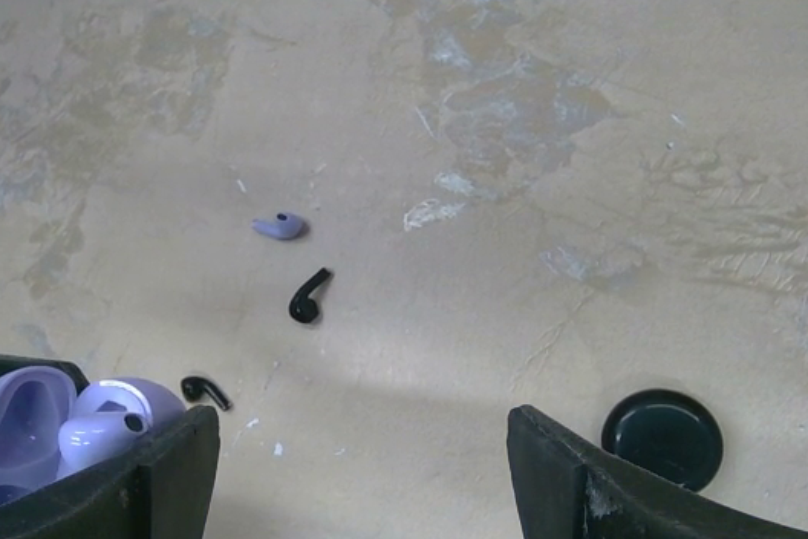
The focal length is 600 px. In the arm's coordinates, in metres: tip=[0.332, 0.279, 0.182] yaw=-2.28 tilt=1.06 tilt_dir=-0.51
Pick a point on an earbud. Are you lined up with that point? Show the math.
Earbud: pixel (303, 310)
Where the gripper would land, going straight down: (477, 426)
Offset right in the image ≈ -0.089 m
Offset up in the image ≈ 0.064 m
Image right, in the arm's axes = (cos(yaw), sin(yaw)) = (cos(-2.28), sin(-2.28)) = (-0.651, -0.759)
Image up, in the arm's axes = (-sin(yaw), cos(yaw)) = (0.759, -0.651)
Move = offset right × image right + offset up × image up = -0.089 × (-0.651, -0.759) + 0.064 × (0.759, -0.651) = (0.107, 0.026) m
New position = tip + move = (0.332, 0.279) + (0.107, 0.026) = (0.439, 0.305) m
Length of the move = √(0.107² + 0.026²) = 0.110 m
Lined up (within 0.02 m)? 0.110 ≥ 0.02, so no
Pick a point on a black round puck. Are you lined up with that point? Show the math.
Black round puck: pixel (660, 431)
Where the gripper would land, going straight down: (477, 426)
Offset right in the image ≈ 0.083 m
Offset up in the image ≈ -0.003 m
Image right, in the arm's axes = (cos(yaw), sin(yaw)) = (cos(-2.28), sin(-2.28)) = (-0.651, -0.759)
Image up, in the arm's axes = (-sin(yaw), cos(yaw)) = (0.759, -0.651)
Move = offset right × image right + offset up × image up = 0.083 × (-0.651, -0.759) + (-0.003) × (0.759, -0.651) = (-0.056, -0.061) m
New position = tip + move = (0.332, 0.279) + (-0.056, -0.061) = (0.276, 0.218) m
Length of the move = √((-0.056)² + (-0.061)²) = 0.083 m
Lined up (within 0.02 m)? 0.083 ≥ 0.02, so no
